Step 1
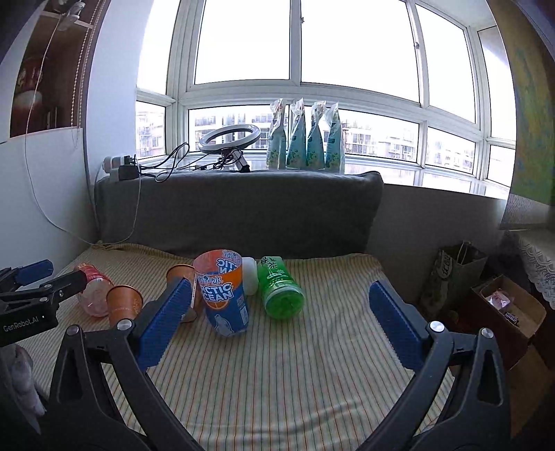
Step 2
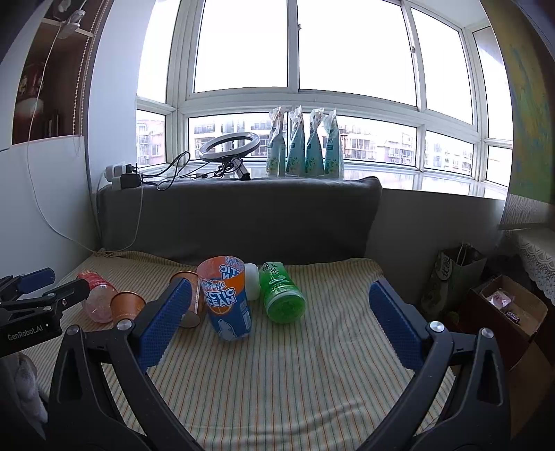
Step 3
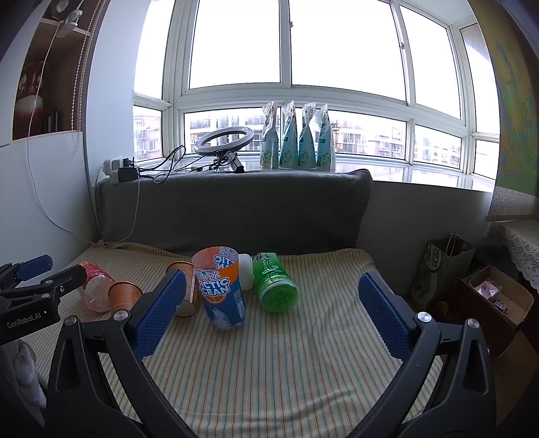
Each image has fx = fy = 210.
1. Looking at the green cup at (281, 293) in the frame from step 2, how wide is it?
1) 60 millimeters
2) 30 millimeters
1)
